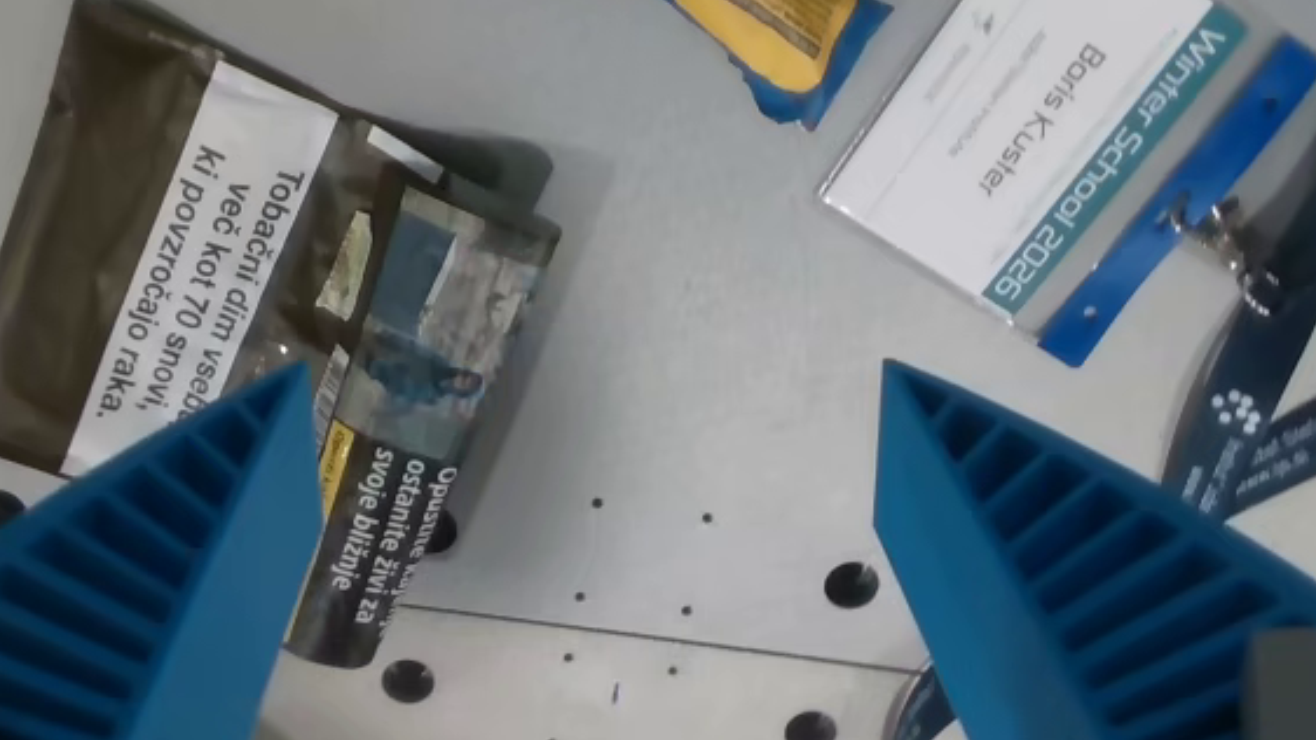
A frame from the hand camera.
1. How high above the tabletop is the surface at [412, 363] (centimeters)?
About 3.3 cm.
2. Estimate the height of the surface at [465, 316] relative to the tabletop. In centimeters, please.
About 3.2 cm.
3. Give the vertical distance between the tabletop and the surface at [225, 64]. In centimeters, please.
About 0.0 cm.
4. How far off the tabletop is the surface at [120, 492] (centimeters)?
About 29.3 cm.
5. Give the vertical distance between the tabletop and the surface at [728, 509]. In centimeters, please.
About 0.0 cm.
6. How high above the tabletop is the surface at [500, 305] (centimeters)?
About 3.1 cm.
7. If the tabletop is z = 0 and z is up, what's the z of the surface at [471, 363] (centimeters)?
About 3.3 cm.
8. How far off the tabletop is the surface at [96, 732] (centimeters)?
About 31.4 cm.
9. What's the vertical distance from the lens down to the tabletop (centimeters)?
About 39.8 cm.
